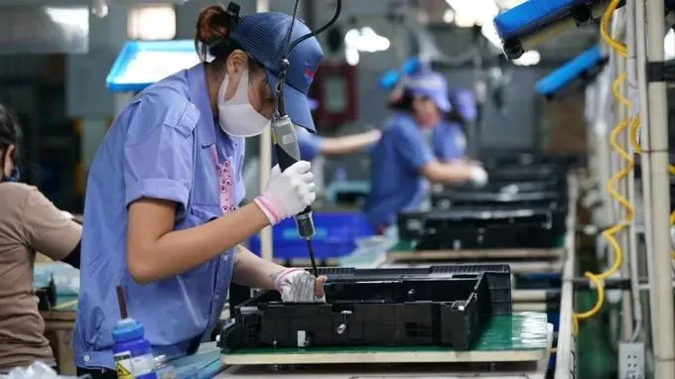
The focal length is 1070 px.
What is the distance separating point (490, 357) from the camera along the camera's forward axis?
2.39 metres

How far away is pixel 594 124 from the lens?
890cm

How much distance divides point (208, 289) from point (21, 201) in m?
0.77

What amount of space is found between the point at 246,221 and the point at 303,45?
51 cm

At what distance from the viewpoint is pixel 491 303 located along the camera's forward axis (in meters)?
2.94

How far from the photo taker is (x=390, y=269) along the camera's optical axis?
3.22m

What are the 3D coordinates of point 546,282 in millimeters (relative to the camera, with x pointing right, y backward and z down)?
(954, -4875, 424)

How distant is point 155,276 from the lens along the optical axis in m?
2.43

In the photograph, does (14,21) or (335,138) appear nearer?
(14,21)

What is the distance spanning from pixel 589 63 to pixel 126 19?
2.99 m

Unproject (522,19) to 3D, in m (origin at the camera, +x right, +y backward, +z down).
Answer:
(0.50, -2.91, -0.46)

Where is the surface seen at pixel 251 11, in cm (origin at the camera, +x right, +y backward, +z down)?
(-27, -336, -56)

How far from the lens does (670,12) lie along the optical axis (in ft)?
9.59

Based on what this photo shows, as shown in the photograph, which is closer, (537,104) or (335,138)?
(335,138)

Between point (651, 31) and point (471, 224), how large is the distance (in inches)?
104

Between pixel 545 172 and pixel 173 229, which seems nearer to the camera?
pixel 173 229

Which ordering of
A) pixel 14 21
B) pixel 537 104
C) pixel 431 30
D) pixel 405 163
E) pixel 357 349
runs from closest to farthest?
pixel 357 349 < pixel 14 21 < pixel 405 163 < pixel 431 30 < pixel 537 104

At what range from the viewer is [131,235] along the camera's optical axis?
7.93 feet

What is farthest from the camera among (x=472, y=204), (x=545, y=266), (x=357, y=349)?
(x=472, y=204)

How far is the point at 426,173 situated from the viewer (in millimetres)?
7621

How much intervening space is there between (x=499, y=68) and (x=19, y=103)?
5.90 meters

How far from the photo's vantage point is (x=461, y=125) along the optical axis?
11500 mm

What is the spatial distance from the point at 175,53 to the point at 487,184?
448 centimetres
